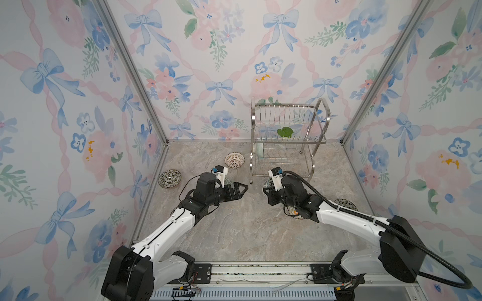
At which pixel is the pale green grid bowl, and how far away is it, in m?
(259, 148), 1.030 m
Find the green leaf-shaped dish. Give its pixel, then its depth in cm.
(286, 132), 88.0 cm
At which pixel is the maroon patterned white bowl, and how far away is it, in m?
(235, 160), 1.104 m
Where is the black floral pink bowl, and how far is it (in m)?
(170, 177), 1.026 m
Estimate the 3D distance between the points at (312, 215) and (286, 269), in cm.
32.2
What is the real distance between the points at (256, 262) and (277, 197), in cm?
29.8
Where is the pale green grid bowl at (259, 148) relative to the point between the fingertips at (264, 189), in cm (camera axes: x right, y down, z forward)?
-0.9, -19.8, 18.4
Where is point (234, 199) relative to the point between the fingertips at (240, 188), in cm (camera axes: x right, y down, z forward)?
-2.1, 2.7, -9.9
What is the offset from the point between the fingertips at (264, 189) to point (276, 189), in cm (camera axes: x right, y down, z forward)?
3.7, -1.8, -10.2
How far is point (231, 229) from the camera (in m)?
0.87
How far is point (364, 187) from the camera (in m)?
1.07
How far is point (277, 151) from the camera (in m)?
1.18
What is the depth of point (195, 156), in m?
1.15
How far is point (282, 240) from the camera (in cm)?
84.3
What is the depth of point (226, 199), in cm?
72.7
